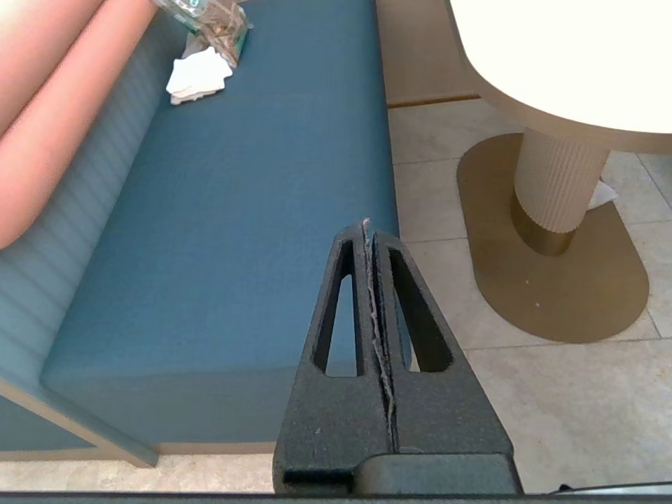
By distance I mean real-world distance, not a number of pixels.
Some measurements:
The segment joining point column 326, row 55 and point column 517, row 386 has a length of 90 centimetres.
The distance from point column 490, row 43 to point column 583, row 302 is 95 centimetres.
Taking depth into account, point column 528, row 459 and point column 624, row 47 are 86 centimetres apart.
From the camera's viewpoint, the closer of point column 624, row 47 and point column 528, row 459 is point column 624, row 47.
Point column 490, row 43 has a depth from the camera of 45 centimetres.
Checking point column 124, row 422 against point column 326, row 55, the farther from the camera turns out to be point column 326, row 55.
